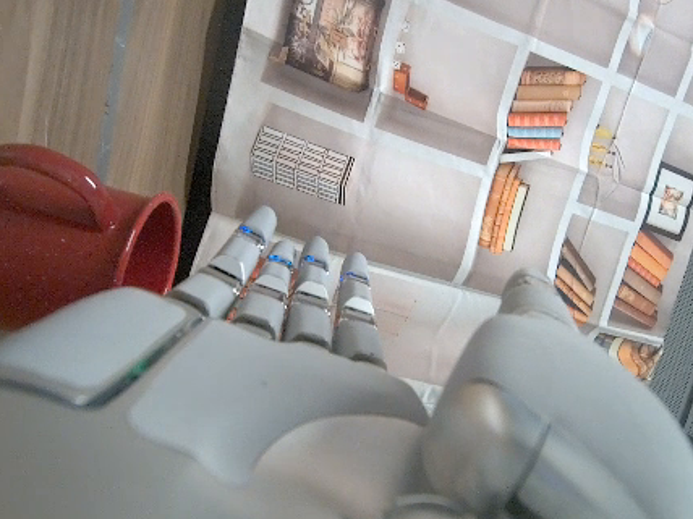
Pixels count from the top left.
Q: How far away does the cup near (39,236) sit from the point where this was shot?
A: 6.8 in or so.
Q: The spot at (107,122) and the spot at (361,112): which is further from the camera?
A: That would be the spot at (361,112).
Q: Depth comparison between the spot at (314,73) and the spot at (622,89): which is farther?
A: It would be the spot at (622,89).
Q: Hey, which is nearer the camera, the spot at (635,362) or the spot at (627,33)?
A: The spot at (627,33) is nearer the lens.
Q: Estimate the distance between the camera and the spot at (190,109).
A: Around 18.1 in.
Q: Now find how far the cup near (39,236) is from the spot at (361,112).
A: It's about 15.9 in.
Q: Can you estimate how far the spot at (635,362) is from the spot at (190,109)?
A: About 32.8 in.
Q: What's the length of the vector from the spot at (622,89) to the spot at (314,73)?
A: approx 19.4 in
